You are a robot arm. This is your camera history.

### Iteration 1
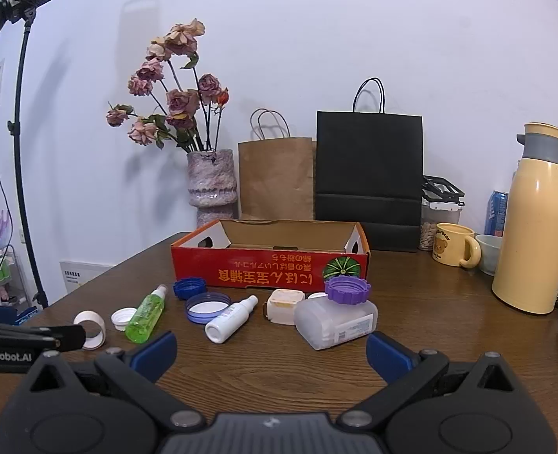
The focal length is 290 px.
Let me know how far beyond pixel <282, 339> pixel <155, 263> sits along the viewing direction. Something like 272mm.
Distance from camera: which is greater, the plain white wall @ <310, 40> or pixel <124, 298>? I'd go with the plain white wall @ <310, 40>.
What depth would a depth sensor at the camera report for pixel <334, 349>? Around 308mm.
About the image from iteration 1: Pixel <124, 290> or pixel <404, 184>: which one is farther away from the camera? The farther one is pixel <404, 184>.

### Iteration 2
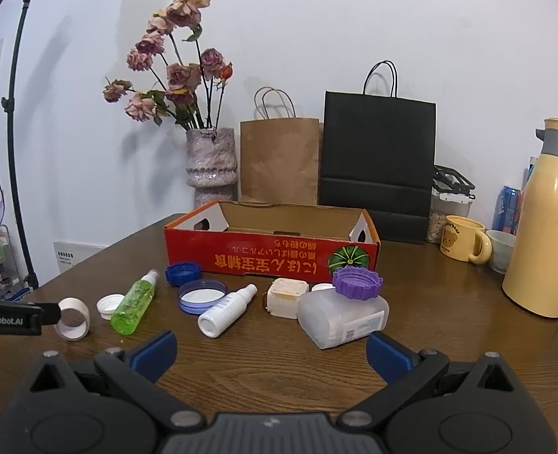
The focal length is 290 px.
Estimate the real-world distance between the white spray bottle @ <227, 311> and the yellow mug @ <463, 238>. It comes to 493mm.
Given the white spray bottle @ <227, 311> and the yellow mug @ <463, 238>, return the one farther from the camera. The yellow mug is deeper.
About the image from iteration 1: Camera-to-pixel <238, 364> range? Looks like 284mm.

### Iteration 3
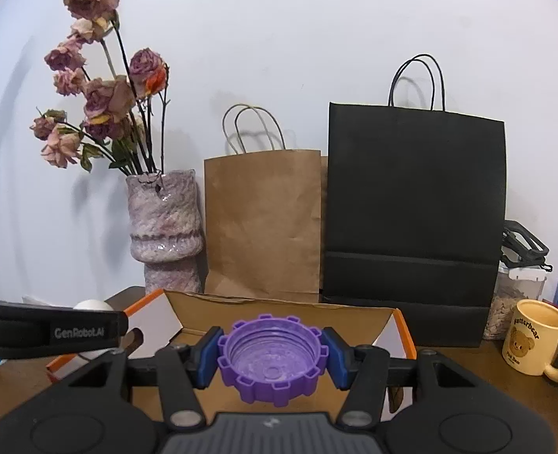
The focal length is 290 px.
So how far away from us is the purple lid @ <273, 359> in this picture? Roughly 122mm from the viewpoint.
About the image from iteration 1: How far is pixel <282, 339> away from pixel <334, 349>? Roughly 65mm in a straight line.
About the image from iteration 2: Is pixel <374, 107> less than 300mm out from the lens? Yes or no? no
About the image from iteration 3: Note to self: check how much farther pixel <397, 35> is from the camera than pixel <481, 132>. Roughly 97mm.
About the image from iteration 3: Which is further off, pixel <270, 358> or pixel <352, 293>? It would be pixel <352, 293>.
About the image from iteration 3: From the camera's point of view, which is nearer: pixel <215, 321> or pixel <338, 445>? Pixel <338, 445>.
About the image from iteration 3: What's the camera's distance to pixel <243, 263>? Close to 466mm.
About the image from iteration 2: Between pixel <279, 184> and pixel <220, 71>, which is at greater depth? Pixel <279, 184> sits farther back.
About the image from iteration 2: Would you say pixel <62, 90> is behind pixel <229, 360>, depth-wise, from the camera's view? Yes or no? yes
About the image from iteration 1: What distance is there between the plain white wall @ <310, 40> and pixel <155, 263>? Roughly 715mm.
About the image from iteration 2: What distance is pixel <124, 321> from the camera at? The depth is 278mm.
